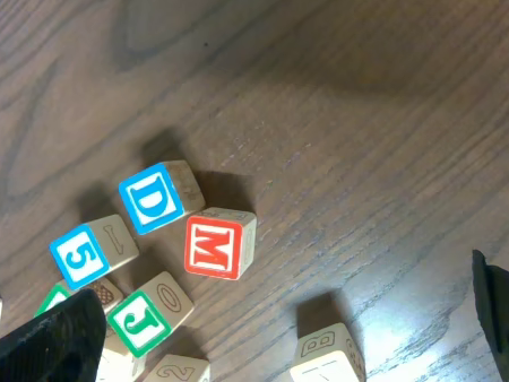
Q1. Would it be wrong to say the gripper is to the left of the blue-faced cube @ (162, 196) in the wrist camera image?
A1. yes

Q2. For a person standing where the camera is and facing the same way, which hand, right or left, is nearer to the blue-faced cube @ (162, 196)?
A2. left

